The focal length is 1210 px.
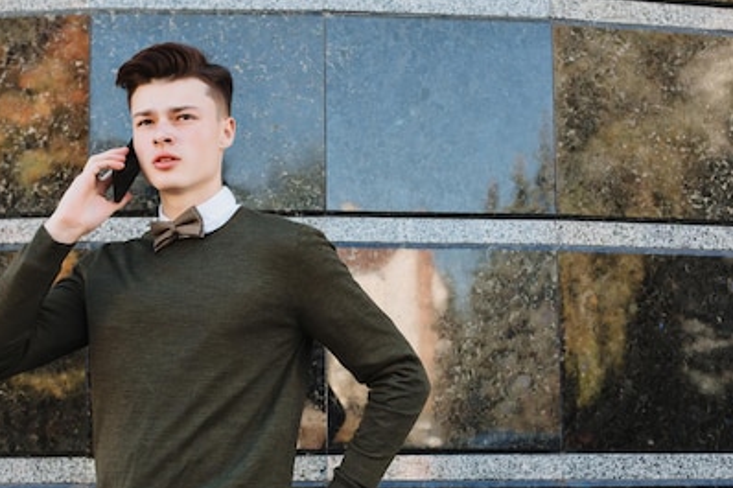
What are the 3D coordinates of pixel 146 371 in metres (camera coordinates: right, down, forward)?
(-0.58, 0.33, 3.17)

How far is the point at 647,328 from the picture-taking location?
5.22 metres

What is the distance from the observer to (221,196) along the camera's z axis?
3441mm

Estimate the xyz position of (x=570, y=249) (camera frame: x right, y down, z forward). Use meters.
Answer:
(0.86, 0.02, 5.19)

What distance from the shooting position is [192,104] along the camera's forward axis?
348 centimetres

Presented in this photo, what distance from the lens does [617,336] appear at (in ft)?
17.0

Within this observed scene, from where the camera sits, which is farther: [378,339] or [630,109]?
[630,109]

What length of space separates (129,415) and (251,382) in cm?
33

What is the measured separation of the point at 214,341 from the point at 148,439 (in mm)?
305

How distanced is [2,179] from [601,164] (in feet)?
8.35

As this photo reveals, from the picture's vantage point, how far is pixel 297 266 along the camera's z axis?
3.28 meters

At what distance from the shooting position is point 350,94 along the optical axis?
5.13m

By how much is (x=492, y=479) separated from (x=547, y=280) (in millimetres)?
864

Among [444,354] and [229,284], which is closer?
[229,284]

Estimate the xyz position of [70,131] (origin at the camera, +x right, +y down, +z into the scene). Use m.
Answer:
(-1.23, -0.47, 5.03)

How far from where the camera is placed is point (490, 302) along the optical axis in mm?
5069

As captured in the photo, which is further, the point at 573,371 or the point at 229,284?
the point at 573,371

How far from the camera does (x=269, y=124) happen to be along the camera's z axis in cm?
507

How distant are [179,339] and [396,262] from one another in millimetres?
1991

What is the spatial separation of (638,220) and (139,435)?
2875 mm

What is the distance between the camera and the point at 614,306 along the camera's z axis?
5.19 m
